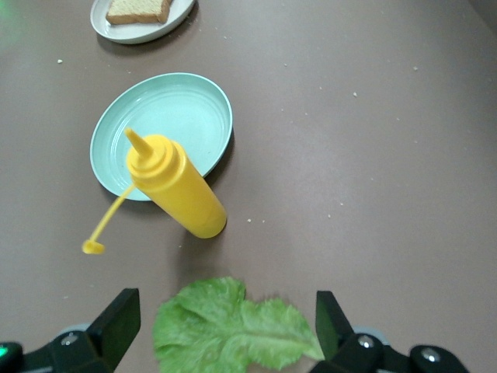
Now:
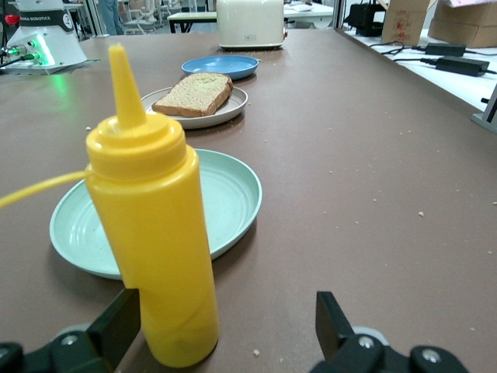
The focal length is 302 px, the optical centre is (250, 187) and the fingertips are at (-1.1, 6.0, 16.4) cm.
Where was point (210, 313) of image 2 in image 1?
[218, 210]
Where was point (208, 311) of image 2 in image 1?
[217, 210]
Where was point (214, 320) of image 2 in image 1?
[222, 211]
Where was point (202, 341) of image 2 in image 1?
[218, 224]
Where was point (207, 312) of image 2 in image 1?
[217, 211]
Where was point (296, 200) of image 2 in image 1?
[259, 103]
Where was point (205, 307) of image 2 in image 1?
[215, 209]
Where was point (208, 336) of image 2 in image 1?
[221, 220]
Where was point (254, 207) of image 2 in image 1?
[228, 122]
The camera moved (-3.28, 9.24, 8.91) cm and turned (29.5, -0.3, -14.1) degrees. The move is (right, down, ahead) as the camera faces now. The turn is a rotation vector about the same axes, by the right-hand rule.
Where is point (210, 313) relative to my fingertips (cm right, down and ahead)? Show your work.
In image 1: (218, 210)
Lens distortion: small
Corrected for the turn = (218, 210) rotated by (-29.5, 0.3, 14.1) degrees = (186, 376)
Shift in y = 376 - 313 = 63 px
Pixels from centre = 376 - 187 = 189 px
Depth = (focal length * move down - pixels from centre * move ahead) / shift = (302 * 9.24 - 189 * 8.91) / 63 = (2790.48 - 1683.99) / 63 = 1106.49 / 63 = 17.6 cm
Right of the camera = (x - centre x) * depth / focal length = (210 - 250) * 17.6 / 302 = -2.3 cm
Down from the camera = (y - centre y) * depth / focal length = (313 - 187) * 17.6 / 302 = 7.3 cm
From the fingertips = (right, down, depth) - fingertips = (-2.3, 7.3, 17.6) - (-1.1, 6.0, 16.4) = (-1.2, 1.3, 1.2) cm
Would the fingertips close on that exact spot? maybe
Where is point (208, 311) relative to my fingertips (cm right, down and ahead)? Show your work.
In image 1: (217, 210)
Lens distortion: small
Corrected for the turn = (217, 210) rotated by (-29.5, 0.3, 14.1) degrees = (185, 376)
Shift in y = 376 - 311 = 65 px
Pixels from centre = 376 - 187 = 189 px
Depth = (focal length * move down - pixels from centre * move ahead) / shift = (302 * 9.24 - 189 * 8.91) / 65 = (2790.48 - 1683.99) / 65 = 1106.49 / 65 = 17.0 cm
Right of the camera = (x - centre x) * depth / focal length = (208 - 250) * 17.0 / 302 = -2.4 cm
Down from the camera = (y - centre y) * depth / focal length = (311 - 187) * 17.0 / 302 = 7.0 cm
From the fingertips = (right, down, depth) - fingertips = (-2.4, 7.0, 17.0) - (-1.1, 6.0, 16.4) = (-1.3, 1.0, 0.6) cm
Would the fingertips close on that exact spot? maybe
